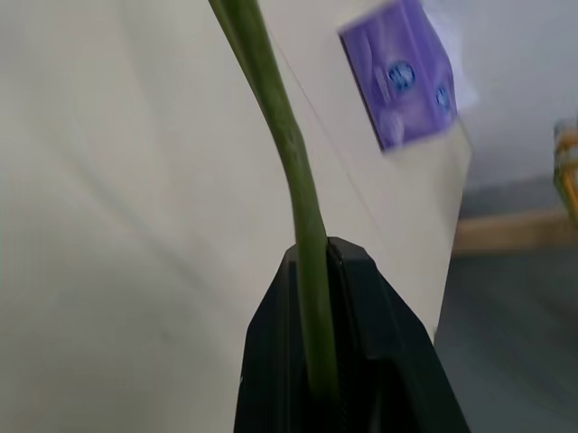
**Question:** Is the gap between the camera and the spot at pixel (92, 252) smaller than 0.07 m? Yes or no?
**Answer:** no

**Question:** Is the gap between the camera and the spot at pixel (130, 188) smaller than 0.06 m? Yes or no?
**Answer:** no

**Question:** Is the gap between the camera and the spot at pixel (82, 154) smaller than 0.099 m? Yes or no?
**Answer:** no

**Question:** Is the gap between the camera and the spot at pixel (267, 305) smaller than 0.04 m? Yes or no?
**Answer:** no

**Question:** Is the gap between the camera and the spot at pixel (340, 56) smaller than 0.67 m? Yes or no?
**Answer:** yes

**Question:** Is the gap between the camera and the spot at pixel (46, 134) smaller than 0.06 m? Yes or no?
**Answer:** no

